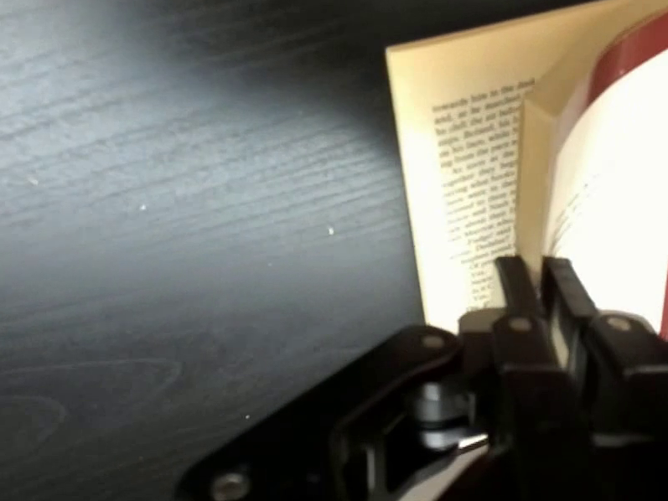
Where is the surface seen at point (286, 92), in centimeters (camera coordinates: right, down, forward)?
(-1.3, -4.6, 18.1)

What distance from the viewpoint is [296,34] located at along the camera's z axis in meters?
0.173

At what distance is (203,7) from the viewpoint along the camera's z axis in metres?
0.165

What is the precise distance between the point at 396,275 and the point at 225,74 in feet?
0.307

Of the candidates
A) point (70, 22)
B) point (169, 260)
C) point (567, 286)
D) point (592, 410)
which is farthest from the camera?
point (169, 260)

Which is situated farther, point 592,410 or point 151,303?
point 151,303

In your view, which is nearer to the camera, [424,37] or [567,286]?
[567,286]

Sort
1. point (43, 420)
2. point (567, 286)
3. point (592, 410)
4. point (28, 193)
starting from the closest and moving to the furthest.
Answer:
point (592, 410) < point (567, 286) < point (28, 193) < point (43, 420)

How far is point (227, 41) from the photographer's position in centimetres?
17.1

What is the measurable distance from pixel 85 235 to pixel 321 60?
0.284 feet

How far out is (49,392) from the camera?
0.725 ft

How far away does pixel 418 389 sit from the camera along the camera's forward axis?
10.9 centimetres

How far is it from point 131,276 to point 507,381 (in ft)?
0.460

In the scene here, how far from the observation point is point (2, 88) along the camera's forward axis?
167 mm

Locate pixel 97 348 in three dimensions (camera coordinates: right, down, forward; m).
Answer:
(-0.076, 0.032, 0.215)

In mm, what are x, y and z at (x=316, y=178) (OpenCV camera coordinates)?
(-5, -23, 198)

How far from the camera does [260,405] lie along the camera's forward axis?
9.69 inches

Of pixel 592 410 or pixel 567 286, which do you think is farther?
pixel 567 286

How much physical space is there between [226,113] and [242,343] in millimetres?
86

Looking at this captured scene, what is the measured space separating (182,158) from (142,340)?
68 mm

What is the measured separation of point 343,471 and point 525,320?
51 mm

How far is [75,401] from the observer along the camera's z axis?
0.225 meters

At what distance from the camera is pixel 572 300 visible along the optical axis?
13.4 cm
